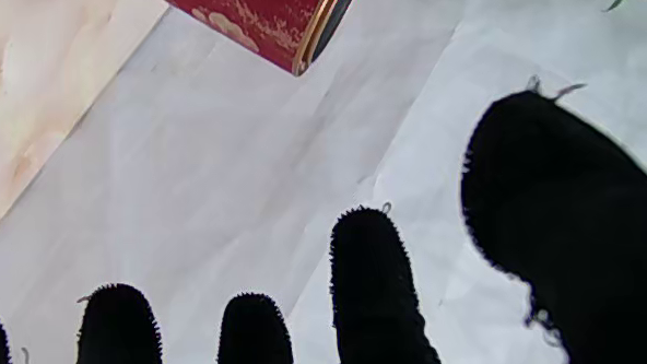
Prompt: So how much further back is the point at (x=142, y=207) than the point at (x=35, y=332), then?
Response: The point at (x=142, y=207) is farther by 74 mm.

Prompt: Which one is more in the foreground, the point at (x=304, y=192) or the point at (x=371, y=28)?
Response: The point at (x=304, y=192) sits closer.

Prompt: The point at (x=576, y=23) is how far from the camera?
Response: 702 mm or so.

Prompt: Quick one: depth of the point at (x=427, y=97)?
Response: Close to 620 mm.

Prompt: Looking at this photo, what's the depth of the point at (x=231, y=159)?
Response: About 550 mm from the camera.

